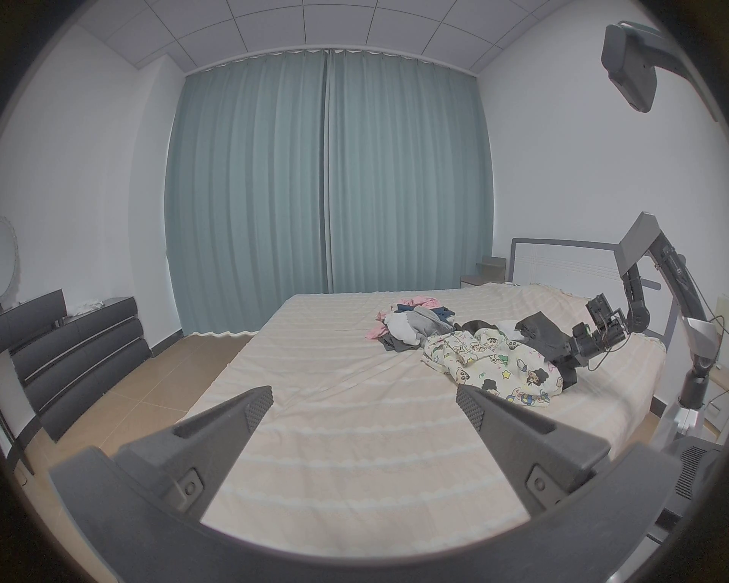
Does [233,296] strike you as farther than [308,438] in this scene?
Yes

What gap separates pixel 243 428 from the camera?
0.071 metres

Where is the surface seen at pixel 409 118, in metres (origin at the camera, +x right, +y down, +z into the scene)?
(0.431, -1.643, 1.462)

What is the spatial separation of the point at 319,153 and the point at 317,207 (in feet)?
1.571

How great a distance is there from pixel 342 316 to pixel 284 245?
0.972 m

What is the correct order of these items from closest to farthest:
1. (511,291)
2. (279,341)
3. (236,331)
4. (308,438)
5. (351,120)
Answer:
(308,438)
(279,341)
(511,291)
(351,120)
(236,331)

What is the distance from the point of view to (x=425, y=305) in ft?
2.773

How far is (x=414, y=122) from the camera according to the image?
1475mm

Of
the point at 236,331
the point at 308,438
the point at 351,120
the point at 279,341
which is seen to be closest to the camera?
the point at 308,438

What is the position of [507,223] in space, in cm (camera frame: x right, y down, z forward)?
(142.3, -67.4, 163.2)

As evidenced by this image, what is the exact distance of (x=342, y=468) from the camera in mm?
266

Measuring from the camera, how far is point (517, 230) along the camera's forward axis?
151.2 cm

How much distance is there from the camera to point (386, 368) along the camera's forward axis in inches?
22.32

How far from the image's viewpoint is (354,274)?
1.732 metres

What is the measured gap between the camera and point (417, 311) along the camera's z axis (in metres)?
0.762

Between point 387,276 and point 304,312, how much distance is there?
0.915 metres

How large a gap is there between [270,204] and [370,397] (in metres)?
1.669

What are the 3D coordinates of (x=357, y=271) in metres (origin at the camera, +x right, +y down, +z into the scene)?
(-0.057, -0.173, 1.728)

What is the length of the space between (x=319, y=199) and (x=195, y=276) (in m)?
1.384

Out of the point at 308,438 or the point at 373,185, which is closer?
the point at 308,438

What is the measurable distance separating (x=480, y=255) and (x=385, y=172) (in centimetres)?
131.3

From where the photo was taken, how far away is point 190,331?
1.627 meters
